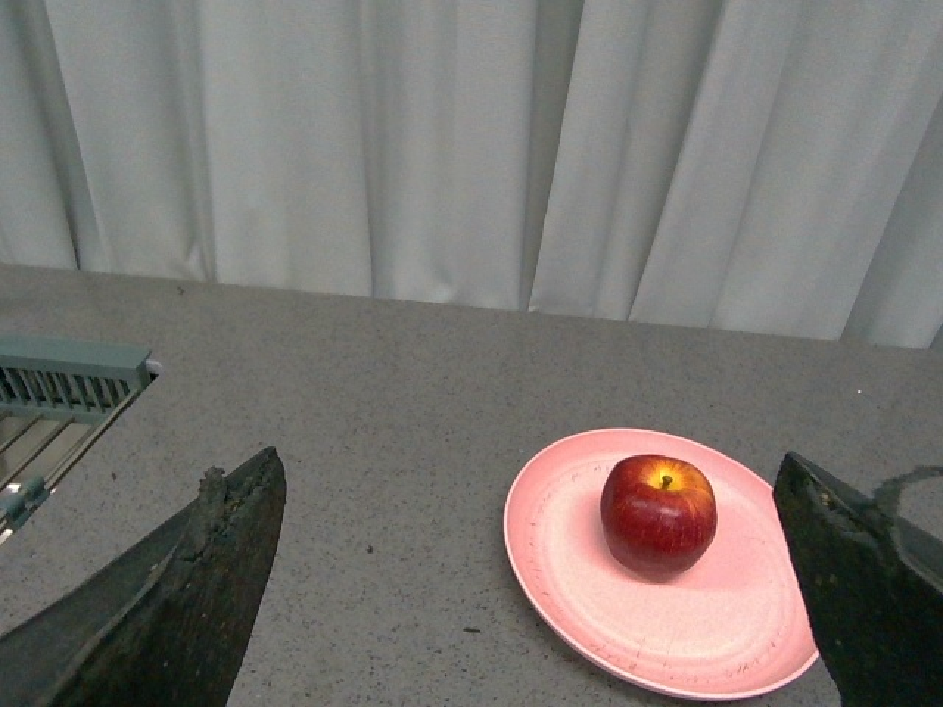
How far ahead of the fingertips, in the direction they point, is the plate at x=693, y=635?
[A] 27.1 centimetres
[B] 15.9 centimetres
B
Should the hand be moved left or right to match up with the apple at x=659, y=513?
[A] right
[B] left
A
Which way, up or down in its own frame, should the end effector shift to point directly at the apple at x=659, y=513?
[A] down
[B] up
A
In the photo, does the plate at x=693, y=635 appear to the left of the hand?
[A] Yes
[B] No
B
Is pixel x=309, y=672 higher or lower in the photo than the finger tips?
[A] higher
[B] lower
B
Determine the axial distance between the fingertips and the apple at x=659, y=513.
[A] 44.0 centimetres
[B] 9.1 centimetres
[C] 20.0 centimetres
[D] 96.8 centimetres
C
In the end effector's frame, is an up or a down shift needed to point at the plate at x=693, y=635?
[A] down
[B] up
A
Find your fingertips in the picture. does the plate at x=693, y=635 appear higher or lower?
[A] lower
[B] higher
A
